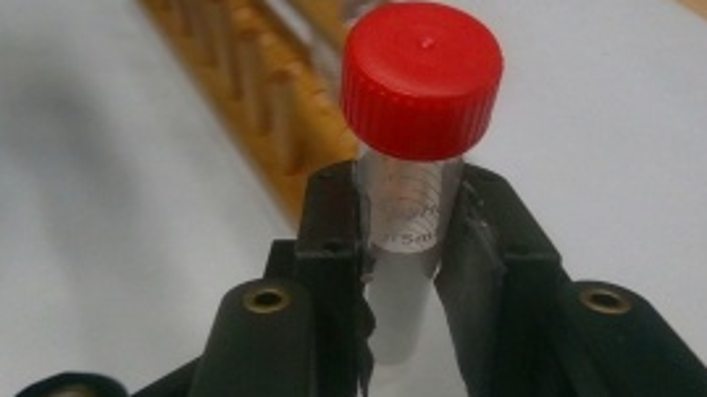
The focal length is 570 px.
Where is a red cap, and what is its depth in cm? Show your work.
Location: (421, 56)
Edges: (342, 81), (498, 81)
Size in pixels = 498 − 342 = 156 px
Physical size ≈ 1.6 cm
Distance = focal length × physical size / size in pixels = 570 × 1.6 / 156 = 5.8 cm
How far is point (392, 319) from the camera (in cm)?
10.3
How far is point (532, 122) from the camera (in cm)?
31.9
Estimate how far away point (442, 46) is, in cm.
6.1
